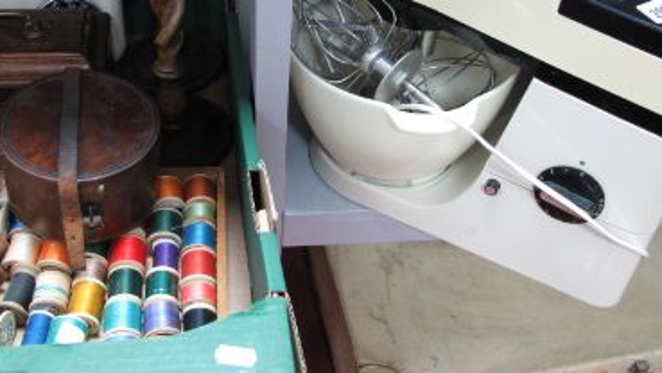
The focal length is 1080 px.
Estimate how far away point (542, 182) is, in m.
1.009
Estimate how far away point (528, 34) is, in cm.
93.1
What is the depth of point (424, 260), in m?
1.490
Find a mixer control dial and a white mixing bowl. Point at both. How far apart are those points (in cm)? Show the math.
Mixer control dial: pixel (571, 192), depth ≈ 100.1 cm
White mixing bowl: pixel (393, 128), depth ≈ 99.8 cm
Gap across the image ≈ 17.6 cm
Depth gap = 100.1 - 99.8 = 0.3 cm
Straight-line distance = √(gap across the image² + depth gap²) = √(17.6² + 0.3²) = 17.6 cm
